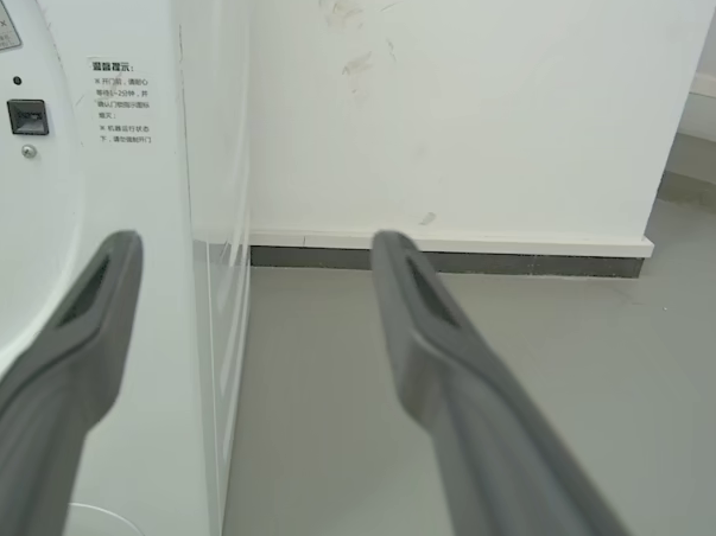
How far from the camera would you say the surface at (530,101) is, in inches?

Somewhere near 37.5 inches.

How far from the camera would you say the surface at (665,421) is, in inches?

Somewhere near 32.9 inches.

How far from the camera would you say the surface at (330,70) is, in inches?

Somewhere near 35.3 inches.

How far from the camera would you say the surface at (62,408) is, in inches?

Somewhere near 2.9 inches.

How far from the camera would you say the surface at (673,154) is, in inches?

Somewhere near 58.7 inches.

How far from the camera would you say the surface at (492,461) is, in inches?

Somewhere near 3.1 inches.

